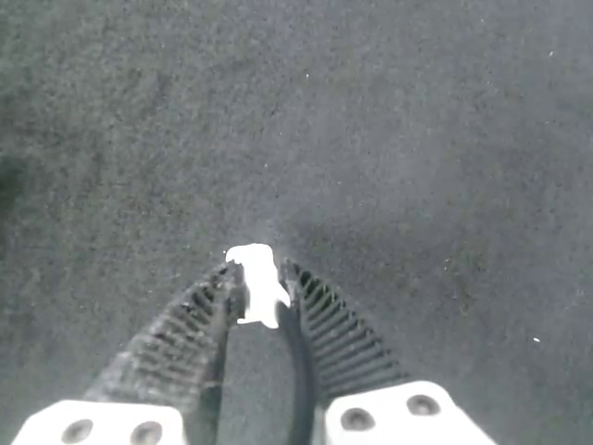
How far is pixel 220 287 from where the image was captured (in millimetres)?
114

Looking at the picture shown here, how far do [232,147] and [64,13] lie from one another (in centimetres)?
8.4

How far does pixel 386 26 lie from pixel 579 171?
107 mm

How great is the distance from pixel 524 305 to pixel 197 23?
0.182m

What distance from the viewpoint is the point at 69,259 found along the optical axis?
0.164 meters

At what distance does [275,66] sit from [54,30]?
0.088 m

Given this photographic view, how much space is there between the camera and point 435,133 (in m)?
0.182

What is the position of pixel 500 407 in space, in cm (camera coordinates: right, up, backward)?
(8.9, -8.1, -18.0)

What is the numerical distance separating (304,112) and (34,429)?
14.1 cm

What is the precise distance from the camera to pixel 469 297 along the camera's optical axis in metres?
0.180

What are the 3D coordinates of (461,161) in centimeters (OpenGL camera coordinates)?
(7.4, 2.4, -18.2)

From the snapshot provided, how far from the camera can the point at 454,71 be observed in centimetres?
18.4

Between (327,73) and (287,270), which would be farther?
(327,73)

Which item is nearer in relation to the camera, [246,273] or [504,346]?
[246,273]

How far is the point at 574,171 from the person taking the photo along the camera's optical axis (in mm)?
187

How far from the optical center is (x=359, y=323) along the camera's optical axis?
0.323ft

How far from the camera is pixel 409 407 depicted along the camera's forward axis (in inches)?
3.06

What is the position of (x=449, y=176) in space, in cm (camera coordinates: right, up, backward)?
(6.8, 1.7, -18.1)

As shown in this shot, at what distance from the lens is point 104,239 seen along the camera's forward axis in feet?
0.543

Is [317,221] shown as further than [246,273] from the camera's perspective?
Yes

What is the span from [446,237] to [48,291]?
162 millimetres
